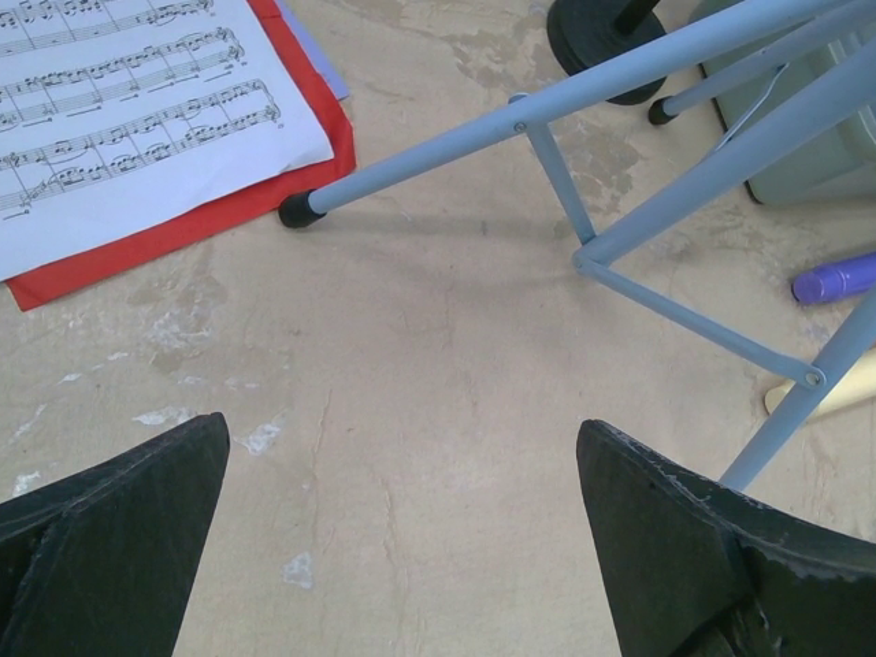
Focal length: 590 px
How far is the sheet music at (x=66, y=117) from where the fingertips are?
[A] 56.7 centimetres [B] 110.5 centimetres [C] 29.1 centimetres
[C] 29.1 centimetres
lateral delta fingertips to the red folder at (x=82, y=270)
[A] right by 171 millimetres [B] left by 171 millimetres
[B] left by 171 millimetres
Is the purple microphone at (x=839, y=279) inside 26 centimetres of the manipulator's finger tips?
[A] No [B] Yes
[A] No
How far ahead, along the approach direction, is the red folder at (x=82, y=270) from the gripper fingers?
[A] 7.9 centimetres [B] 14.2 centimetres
[B] 14.2 centimetres
